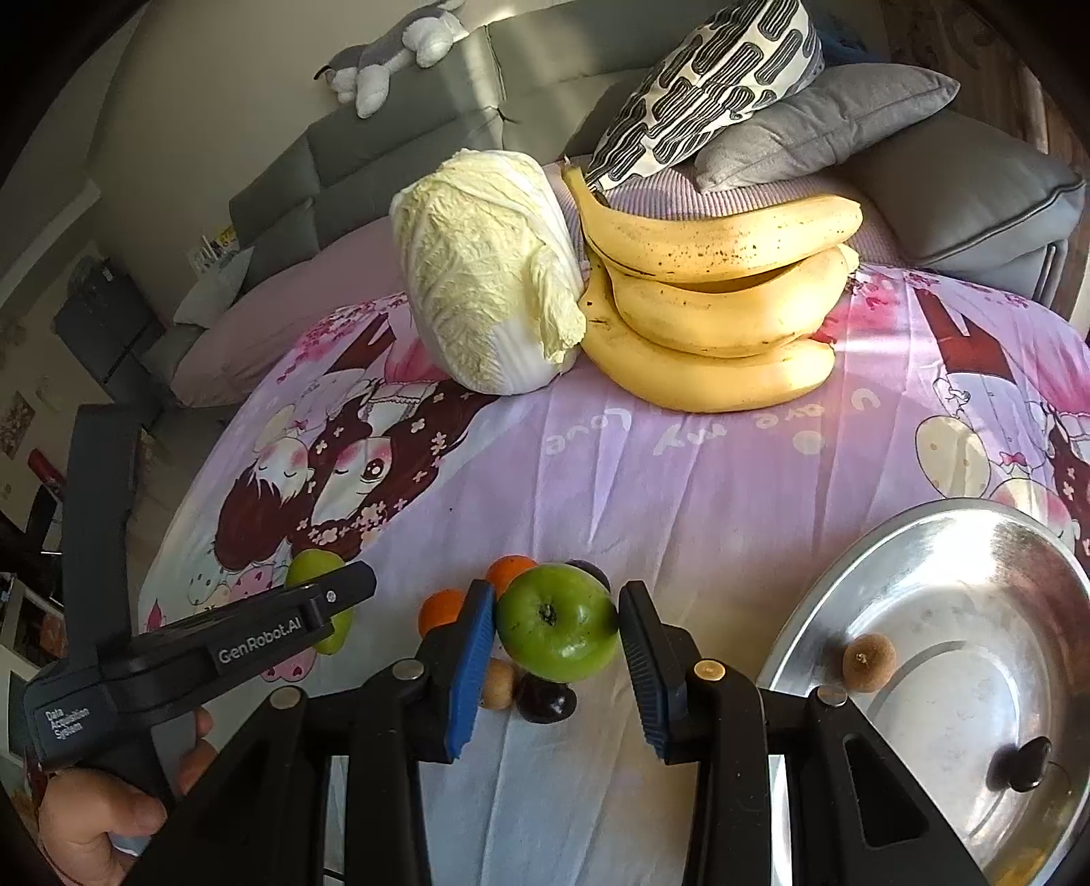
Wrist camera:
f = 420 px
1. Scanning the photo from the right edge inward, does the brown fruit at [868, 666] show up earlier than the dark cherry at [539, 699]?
Yes.
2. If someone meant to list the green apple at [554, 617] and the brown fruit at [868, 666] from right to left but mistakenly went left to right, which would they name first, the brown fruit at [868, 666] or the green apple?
The green apple.
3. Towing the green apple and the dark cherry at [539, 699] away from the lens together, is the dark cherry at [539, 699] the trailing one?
No.
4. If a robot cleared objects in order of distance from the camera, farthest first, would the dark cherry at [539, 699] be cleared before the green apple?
Yes.
